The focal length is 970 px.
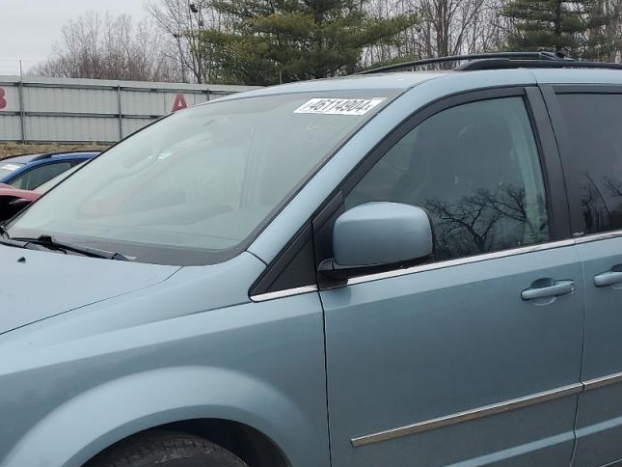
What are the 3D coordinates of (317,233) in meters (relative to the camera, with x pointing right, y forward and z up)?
(0.02, 2.98, 0.00)

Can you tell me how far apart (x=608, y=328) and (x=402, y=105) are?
118 cm

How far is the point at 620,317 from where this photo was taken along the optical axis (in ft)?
12.2

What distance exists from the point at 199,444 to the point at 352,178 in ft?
3.25

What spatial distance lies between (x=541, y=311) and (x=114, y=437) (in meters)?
1.68

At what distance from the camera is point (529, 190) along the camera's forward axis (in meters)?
3.61

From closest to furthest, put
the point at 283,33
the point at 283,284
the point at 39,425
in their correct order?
the point at 39,425, the point at 283,284, the point at 283,33

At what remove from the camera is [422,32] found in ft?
158

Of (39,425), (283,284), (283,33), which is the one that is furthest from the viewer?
(283,33)

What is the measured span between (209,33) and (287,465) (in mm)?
34123

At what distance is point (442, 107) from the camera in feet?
11.4

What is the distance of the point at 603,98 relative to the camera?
4008mm

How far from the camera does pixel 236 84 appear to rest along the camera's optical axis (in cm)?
3524

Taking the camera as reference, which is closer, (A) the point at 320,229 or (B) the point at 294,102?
(A) the point at 320,229

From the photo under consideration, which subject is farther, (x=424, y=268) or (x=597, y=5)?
(x=597, y=5)

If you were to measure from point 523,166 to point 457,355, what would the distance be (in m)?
0.82

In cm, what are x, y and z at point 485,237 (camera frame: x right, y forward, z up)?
(61, 342, -2)

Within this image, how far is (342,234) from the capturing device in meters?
2.88

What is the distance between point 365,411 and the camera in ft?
9.80

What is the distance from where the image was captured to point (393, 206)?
2943mm

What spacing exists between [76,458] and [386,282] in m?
1.16

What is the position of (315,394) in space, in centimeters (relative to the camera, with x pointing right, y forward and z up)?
(1, 286, -48)

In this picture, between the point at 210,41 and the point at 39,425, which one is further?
the point at 210,41
